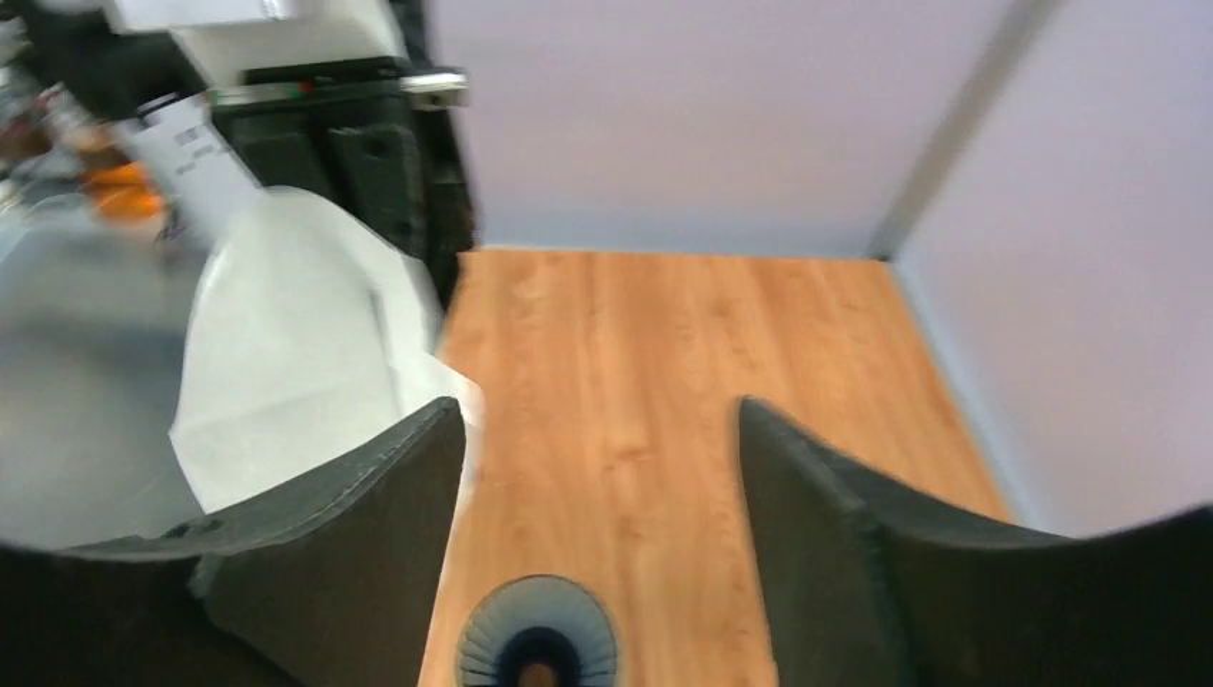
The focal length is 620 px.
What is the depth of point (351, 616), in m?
0.084
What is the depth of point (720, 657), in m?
0.555
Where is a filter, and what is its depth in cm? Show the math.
Location: (537, 630)
Endpoints: (464, 631), (611, 631)
Size in the image = 611 - 464 = 147 px
Actual size ≈ 9.3 cm
Distance from the camera = focal length * actual size / size in the image = 620 * 9.3 / 147 = 39.2 cm
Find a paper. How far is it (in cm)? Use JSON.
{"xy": [313, 365], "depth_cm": 17.8}
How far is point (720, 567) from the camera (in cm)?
60.7
